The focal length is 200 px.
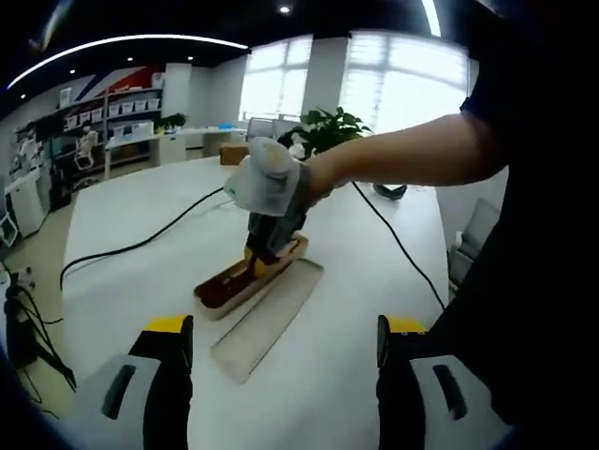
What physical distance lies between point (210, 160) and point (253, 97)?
130.00 inches

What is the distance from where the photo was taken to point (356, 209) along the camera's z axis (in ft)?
2.091

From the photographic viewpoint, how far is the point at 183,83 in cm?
345.2

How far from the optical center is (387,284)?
34.3 cm

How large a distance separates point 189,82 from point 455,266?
6005 millimetres

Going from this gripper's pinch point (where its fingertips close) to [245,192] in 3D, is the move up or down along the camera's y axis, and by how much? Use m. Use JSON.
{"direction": "up", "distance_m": 0.084}

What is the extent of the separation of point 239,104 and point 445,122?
4458 millimetres

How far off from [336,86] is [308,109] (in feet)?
1.926

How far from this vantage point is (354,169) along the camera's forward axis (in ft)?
0.742

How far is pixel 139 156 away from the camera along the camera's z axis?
10.661 feet

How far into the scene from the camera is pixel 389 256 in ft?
1.407

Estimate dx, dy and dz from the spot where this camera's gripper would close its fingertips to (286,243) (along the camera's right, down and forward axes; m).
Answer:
(-0.004, -0.028, 0.137)

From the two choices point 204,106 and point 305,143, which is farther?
point 204,106

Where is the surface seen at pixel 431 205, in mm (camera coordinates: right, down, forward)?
(792, -117, 915)

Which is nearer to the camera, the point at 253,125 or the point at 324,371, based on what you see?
the point at 324,371

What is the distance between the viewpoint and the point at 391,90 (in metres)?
1.895

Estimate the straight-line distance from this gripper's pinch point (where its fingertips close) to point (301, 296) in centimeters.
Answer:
18.3

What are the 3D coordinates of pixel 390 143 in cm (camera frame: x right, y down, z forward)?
(11.8, -9.9, 20.1)

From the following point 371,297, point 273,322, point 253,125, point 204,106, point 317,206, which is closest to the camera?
point 273,322

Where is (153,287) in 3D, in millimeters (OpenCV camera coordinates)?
(-221, 97, 249)

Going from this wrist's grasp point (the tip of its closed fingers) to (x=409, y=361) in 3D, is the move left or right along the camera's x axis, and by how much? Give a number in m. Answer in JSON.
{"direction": "right", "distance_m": 0.052}

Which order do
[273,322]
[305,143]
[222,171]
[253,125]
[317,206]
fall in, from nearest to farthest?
[273,322], [317,206], [222,171], [305,143], [253,125]

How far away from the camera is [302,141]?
94.9 cm

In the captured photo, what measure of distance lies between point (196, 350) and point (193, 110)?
18.024ft

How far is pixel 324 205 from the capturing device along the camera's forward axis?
0.620 meters

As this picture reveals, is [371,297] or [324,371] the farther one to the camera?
[371,297]

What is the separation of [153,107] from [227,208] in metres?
4.871
